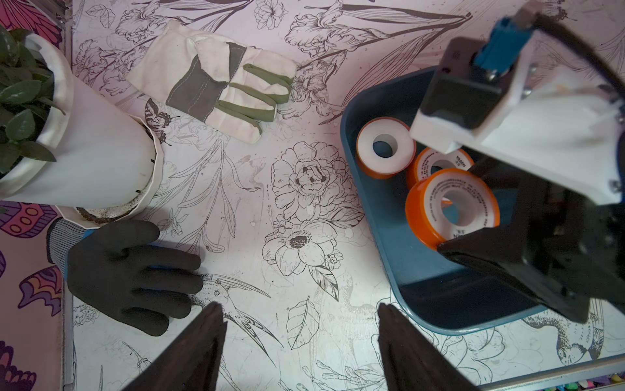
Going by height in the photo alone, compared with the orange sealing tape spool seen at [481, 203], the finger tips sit lower.
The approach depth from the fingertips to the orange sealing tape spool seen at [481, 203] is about 9.4 centimetres.
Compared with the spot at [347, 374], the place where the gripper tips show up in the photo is higher.
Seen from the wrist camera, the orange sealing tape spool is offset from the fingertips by 14.8 centimetres right.
